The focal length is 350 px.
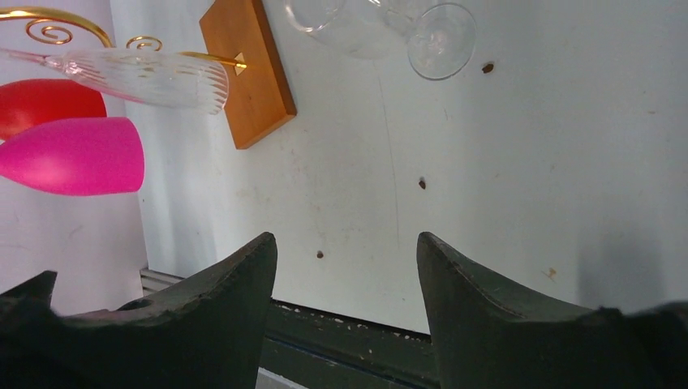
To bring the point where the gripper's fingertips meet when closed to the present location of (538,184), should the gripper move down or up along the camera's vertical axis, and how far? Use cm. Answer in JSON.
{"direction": "up", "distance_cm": 2.7}

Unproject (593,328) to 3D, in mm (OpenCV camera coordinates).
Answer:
(30, 16, 43)

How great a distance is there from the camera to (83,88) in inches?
15.48

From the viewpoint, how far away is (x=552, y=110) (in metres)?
0.285

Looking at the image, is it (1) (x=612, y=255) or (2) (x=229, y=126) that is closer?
(1) (x=612, y=255)

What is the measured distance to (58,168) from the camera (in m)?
0.312

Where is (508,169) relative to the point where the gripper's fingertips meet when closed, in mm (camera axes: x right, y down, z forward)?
(145, -41, 162)

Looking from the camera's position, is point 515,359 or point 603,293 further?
point 603,293

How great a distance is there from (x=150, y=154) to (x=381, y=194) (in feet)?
1.871

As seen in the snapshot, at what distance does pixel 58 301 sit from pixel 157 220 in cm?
25.5

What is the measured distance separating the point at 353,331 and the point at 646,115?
368 millimetres

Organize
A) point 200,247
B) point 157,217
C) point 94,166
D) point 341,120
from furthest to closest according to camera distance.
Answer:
point 157,217, point 200,247, point 341,120, point 94,166

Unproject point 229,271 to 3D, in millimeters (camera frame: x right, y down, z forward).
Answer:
(-33, 21, 96)

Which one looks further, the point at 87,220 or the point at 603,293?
the point at 87,220

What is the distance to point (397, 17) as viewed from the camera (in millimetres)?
357

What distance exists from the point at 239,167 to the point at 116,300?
1.737ft

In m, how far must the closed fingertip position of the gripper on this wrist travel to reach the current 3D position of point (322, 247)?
0.319

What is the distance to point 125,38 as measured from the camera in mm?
737

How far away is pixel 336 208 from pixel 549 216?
0.771 ft

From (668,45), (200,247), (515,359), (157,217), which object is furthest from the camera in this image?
(157,217)

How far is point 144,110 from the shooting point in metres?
0.722

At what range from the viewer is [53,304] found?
0.711 m

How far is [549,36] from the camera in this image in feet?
0.919

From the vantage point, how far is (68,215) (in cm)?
73.2

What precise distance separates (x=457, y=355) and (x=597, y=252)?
255mm

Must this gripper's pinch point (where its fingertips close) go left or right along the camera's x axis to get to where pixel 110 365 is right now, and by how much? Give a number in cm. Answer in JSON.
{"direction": "left", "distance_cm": 3.4}

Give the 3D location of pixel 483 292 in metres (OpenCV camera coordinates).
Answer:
(0.031, 0.023, 0.080)
